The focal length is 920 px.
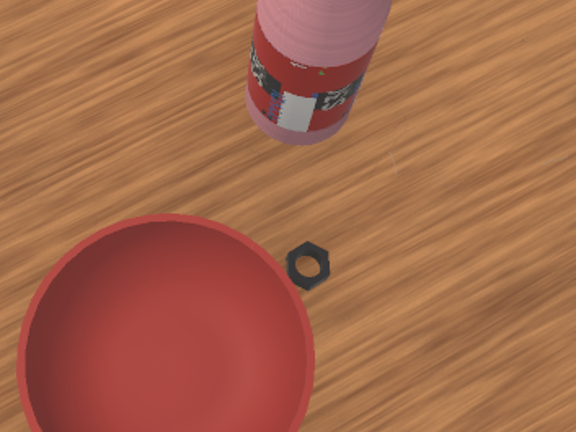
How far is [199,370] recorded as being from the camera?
35.1 centimetres

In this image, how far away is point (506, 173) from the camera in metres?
0.393

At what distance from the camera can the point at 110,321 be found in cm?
35.3

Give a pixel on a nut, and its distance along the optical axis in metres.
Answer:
(314, 253), 0.368 metres

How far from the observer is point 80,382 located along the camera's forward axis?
342mm

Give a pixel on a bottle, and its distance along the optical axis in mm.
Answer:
(319,17), 298 mm

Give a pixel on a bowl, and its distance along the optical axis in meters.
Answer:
(165,362), 0.350 meters

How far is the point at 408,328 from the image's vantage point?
369mm

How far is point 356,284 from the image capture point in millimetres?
372
